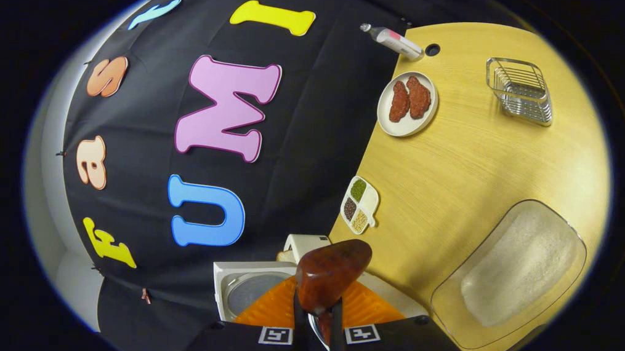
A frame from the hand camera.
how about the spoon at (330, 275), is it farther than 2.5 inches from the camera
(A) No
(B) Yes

B

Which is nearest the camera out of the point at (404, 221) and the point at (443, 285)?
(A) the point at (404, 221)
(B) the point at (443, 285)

B

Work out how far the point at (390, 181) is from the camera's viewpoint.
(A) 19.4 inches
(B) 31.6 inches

A

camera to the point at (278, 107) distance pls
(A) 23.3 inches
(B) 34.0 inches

A

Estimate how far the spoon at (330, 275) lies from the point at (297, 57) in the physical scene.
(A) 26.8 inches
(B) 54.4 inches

A

